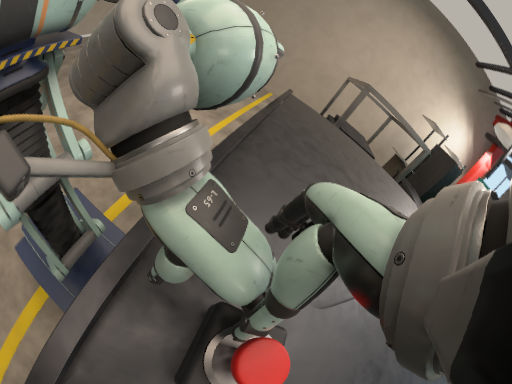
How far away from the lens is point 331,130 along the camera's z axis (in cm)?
108.2

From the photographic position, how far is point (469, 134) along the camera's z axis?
2734 mm

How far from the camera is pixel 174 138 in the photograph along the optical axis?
0.283 ft

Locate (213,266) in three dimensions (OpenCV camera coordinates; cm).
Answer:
(-2.4, 4.2, 10.5)

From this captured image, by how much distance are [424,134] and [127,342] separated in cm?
542.6

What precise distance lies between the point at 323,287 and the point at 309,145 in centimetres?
70.1

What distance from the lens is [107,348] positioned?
0.409 feet

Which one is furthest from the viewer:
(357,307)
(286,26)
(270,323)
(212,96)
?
(286,26)

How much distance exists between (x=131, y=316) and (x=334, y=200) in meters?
0.24

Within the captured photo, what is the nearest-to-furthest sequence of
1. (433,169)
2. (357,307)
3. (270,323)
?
(270,323)
(357,307)
(433,169)

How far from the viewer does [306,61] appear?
3.45 m

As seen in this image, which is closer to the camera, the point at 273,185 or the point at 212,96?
the point at 212,96

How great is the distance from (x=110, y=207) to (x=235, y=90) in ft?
4.00

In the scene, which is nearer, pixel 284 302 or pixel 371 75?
pixel 284 302

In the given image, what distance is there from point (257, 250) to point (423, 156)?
6.880 feet

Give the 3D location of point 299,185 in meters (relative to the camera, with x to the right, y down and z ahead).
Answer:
(0.113, -0.017, 0.506)

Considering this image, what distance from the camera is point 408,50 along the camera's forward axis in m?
2.48

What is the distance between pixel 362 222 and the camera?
0.07 meters

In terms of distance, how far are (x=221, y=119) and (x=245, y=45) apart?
2303 millimetres

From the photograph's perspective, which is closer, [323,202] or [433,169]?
[323,202]

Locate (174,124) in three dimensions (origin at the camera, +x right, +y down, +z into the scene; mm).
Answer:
(-40, -33, 89)

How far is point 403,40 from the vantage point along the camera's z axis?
240.1 centimetres

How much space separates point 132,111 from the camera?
0.07m
